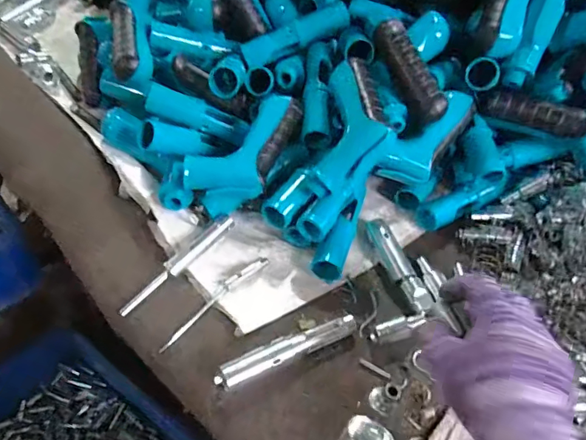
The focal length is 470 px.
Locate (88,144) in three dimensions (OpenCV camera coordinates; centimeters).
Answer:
(-22.2, -8.2, 49.5)

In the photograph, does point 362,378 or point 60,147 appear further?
point 60,147

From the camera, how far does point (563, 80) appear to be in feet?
1.668

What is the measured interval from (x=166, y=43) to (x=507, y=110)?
0.370 meters

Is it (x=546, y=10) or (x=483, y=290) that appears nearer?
(x=483, y=290)

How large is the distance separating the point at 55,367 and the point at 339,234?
744 mm

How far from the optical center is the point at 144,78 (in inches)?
19.68

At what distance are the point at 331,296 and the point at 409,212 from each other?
0.144 metres

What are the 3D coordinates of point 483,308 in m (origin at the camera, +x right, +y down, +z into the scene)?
(0.124, 0.058, 0.317)

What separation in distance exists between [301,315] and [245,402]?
9.3 centimetres

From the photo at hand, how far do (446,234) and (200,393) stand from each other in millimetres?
302

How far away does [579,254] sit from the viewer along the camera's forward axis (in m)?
0.465

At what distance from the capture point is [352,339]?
0.418m

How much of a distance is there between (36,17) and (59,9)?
0.131 ft

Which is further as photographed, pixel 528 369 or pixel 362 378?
pixel 362 378

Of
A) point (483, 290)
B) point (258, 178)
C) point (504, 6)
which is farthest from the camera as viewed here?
point (504, 6)

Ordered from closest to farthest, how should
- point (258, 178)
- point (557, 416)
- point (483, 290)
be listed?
point (557, 416) < point (483, 290) < point (258, 178)

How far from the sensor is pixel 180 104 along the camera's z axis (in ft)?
1.582

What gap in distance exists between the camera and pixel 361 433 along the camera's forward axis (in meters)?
0.216

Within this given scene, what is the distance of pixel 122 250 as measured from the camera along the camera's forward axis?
449mm

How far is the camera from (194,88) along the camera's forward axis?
51.7 cm

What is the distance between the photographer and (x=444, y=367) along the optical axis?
310mm

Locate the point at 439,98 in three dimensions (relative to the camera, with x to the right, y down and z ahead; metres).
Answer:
(0.139, -0.115, 0.465)
